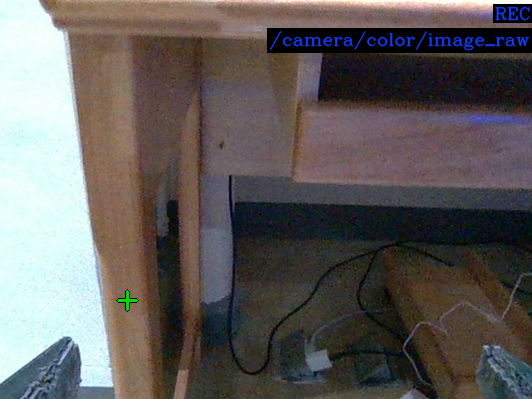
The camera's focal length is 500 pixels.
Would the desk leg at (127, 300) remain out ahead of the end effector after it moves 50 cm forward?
No.
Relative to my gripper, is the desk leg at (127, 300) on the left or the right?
left
